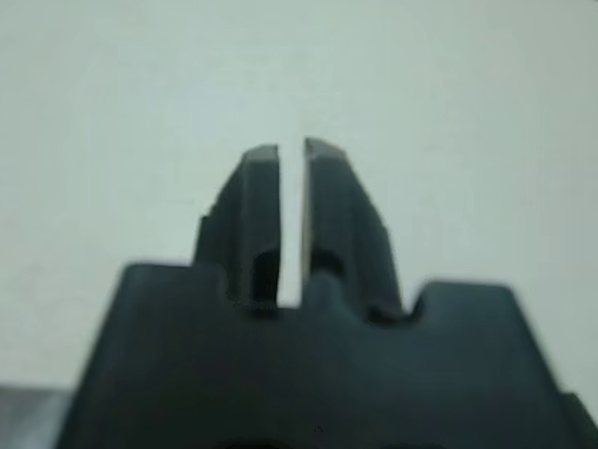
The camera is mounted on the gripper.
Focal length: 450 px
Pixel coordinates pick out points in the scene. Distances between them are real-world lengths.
**Question:** How far is pixel <246, 17> from pixel <319, 28>? Reply in plain English.
**Answer:** About 4.6 cm.

**Question:** How far is pixel <479, 71> from pixel <543, 123>? Reply in plain English.
**Answer:** About 5.3 cm.

**Question:** How far is pixel <515, 239> from pixel <555, 132>? Reply in plain English.
**Answer:** About 12.1 cm.

**Question:** For this image, determine the depth of pixel <543, 123>. Reply in plain English.
**Answer:** About 28.6 cm.

**Question:** How far is pixel <246, 17> from me, looking through this camera? Reply in plain English.
**Answer:** Maybe 23.9 cm.

**Question:** How far is pixel <515, 239> from where the picture was taken? Reply in plain English.
**Answer:** I'd say 20.8 cm.

